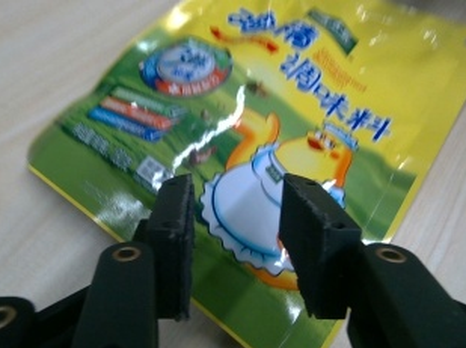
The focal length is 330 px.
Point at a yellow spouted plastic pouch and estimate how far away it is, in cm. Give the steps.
Position in the image: (261, 89)
Opposite edges: (128, 48), (403, 214)
Apparent size = √((403 - 128)² + (214 - 48)²) = 321 px
Physical size ≈ 14.7 cm
Distance = focal length × physical size / apparent size = 330 × 14.7 / 321 = 15.1 cm
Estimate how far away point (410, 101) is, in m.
0.161
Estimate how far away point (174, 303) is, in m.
0.074
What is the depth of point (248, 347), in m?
0.109
